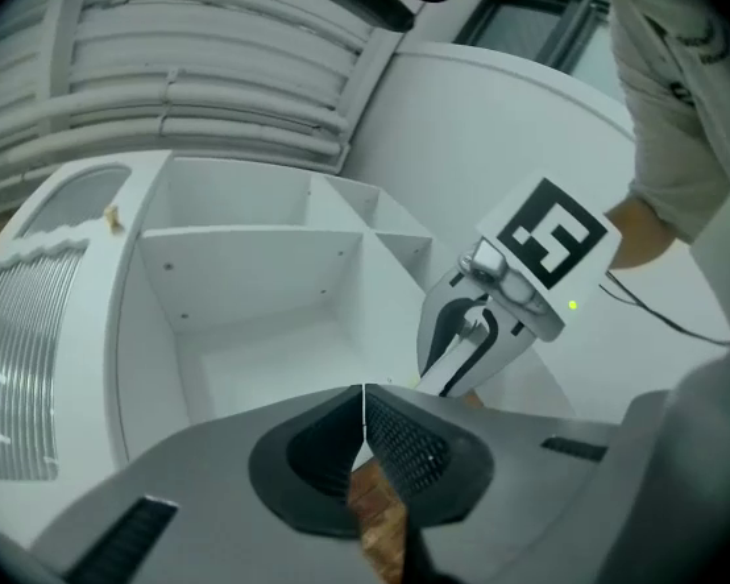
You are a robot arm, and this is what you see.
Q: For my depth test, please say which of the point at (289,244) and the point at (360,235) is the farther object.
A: point at (360,235)
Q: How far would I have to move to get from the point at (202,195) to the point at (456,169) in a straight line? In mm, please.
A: 994
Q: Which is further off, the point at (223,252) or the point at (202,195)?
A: point at (202,195)
